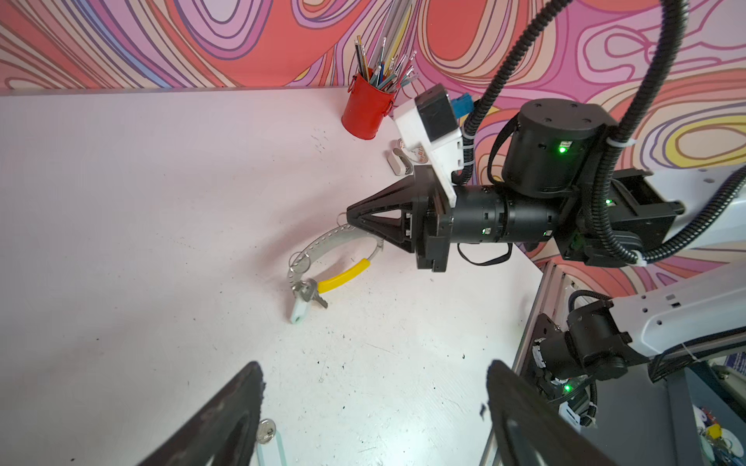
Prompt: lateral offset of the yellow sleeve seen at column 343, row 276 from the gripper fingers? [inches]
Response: About 1.5 inches left, I think.

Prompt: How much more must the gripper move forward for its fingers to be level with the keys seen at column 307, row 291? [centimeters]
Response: Roughly 19.4 centimeters ahead of the tips.

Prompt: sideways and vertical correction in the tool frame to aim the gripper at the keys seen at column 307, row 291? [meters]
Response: Go 0.080 meters left and 0.121 meters down.

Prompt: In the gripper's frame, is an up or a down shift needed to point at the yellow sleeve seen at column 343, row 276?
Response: It's down.

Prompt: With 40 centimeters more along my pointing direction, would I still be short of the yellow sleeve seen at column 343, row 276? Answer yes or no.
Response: no

